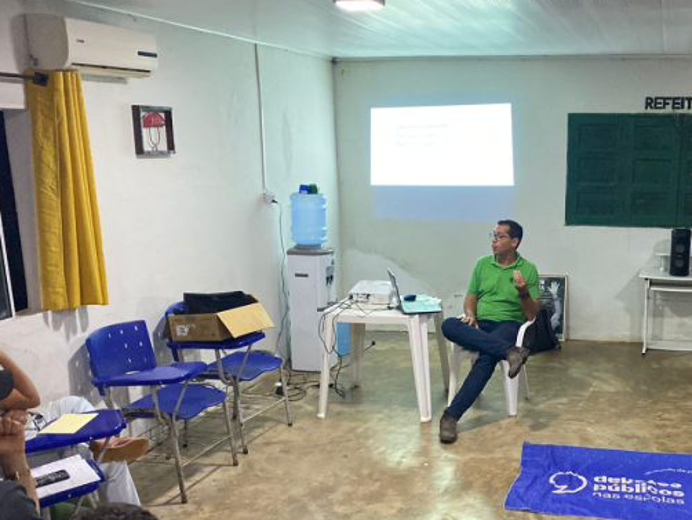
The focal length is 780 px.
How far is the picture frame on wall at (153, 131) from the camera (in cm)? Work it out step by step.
Edge pixels: (153, 106), (153, 157)
Real size ≈ 29.8 cm
Size in the image = 157 - 106 = 51 px
Depth = focal length * real size / size in the image = 780 * 29.8 / 51 = 455.8 cm
